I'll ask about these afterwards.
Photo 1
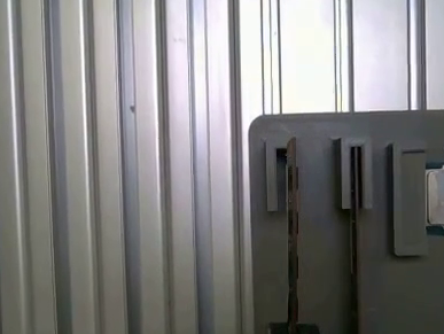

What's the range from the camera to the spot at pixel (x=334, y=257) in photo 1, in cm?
23.5
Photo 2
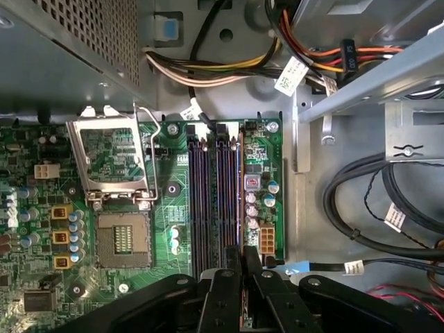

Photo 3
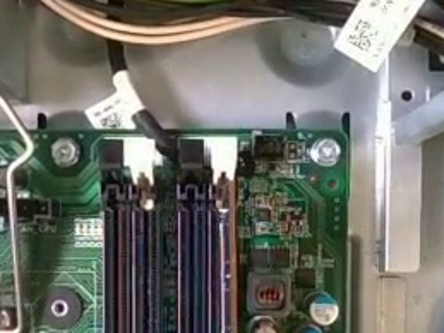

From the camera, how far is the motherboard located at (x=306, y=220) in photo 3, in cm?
19.0
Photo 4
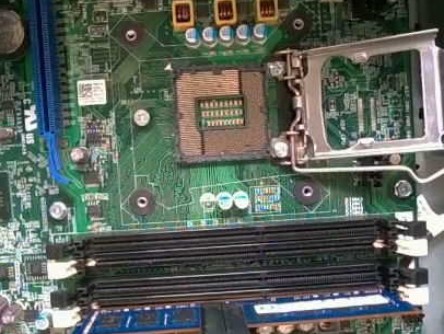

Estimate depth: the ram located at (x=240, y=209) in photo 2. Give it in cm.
19.1
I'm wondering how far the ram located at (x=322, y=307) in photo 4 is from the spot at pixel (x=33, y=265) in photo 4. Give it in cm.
12.9
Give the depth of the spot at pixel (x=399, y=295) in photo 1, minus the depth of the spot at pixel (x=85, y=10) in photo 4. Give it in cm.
3.9
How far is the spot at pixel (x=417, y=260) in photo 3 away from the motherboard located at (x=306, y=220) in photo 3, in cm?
3.5
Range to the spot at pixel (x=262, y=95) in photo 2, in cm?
20.7
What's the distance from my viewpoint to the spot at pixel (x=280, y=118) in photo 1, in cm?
23.9
